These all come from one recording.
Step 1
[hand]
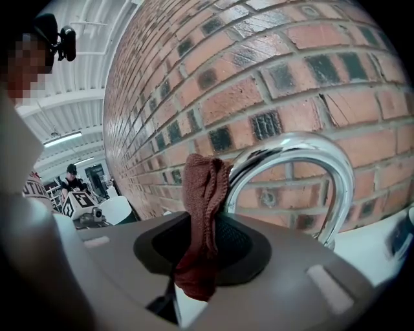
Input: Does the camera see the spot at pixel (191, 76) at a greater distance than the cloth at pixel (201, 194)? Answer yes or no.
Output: Yes.
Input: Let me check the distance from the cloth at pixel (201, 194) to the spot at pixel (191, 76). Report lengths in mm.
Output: Around 227 mm.
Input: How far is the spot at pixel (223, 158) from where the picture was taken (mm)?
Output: Around 185 mm.
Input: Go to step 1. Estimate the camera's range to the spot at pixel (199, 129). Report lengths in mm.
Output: Around 195 mm.
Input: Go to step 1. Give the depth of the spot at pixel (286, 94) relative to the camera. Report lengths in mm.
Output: Around 96 mm.
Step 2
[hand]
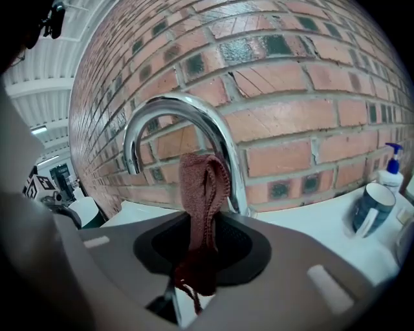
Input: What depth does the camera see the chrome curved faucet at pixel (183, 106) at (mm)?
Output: Around 73 mm.
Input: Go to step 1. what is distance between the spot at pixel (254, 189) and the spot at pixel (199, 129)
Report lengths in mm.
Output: Around 162 mm.
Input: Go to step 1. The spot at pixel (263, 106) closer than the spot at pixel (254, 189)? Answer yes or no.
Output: Yes.
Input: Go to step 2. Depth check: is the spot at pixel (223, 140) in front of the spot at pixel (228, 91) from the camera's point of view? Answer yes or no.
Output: Yes.
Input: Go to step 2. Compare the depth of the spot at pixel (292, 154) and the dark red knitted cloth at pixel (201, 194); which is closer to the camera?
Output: The dark red knitted cloth at pixel (201, 194).
